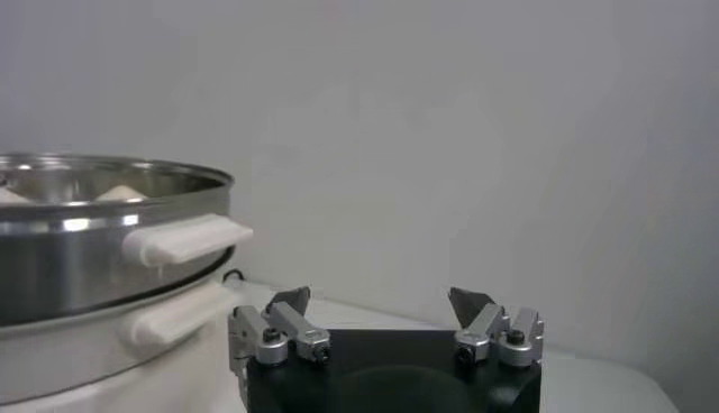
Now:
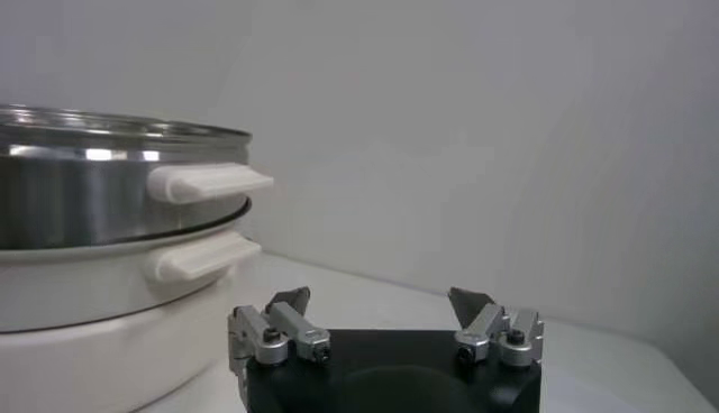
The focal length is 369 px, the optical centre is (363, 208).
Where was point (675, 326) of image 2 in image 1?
[665, 352]
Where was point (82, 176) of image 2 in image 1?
[53, 248]
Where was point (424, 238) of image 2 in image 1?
[412, 267]
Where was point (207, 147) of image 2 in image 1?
[184, 203]
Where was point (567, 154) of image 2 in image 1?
[552, 183]
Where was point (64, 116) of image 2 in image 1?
[43, 160]
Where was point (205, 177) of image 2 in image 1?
[181, 239]
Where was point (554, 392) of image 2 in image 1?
out of view
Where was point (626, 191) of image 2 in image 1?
[611, 219]
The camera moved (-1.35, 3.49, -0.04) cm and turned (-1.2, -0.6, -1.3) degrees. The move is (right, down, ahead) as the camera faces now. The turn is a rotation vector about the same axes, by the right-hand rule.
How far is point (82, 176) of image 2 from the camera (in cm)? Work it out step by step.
Same point in image 1: (53, 248)
Lens distortion: small
Corrected for the turn = (53, 248) rotated by (1.2, 0.6, 1.3) degrees = (59, 233)
Parallax in y = 233 - 176 = 57 px
Pixels from centre = 233 - 208 = 25 px
Depth = (focal length * move down - pixels from centre * move ahead) / parallax = (369 * 3.49 - 25 * (-0.04)) / 57 = (1287.81 - (-1)) / 57 = 1288.81 / 57 = 22.6 cm
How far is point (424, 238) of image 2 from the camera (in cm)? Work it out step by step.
Same point in image 1: (412, 267)
Lens distortion: small
Corrected for the turn = (412, 267) rotated by (1.2, 0.6, 1.3) degrees = (415, 260)
Parallax in y = 260 - 238 = 22 px
Pixels from centre = 260 - 208 = 52 px
Depth = (focal length * move down - pixels from centre * move ahead) / parallax = (369 * 3.49 - 52 * (-0.04)) / 22 = (1287.81 - (-2.08)) / 22 = 1289.89 / 22 = 58.6 cm
